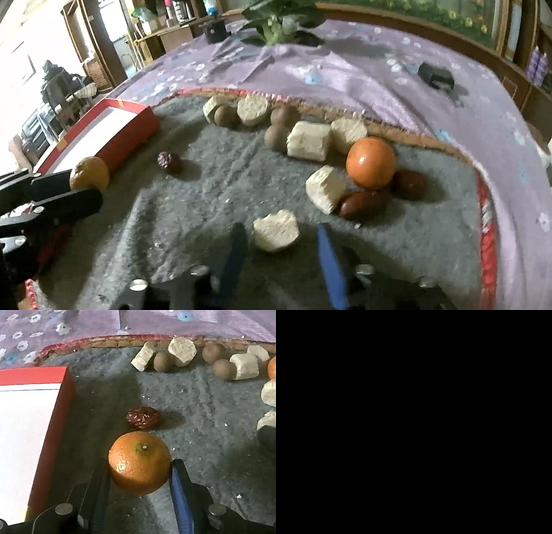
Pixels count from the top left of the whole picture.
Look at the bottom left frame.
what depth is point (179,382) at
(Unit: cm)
I'd estimate 22.7 centimetres.
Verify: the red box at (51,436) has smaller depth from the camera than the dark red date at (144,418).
yes
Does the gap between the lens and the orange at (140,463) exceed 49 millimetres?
yes
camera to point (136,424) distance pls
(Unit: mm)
Roughly 192 millimetres from the viewpoint.
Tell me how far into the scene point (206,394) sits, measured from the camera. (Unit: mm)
Depth: 217 millimetres.
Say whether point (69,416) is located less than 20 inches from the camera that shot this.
yes
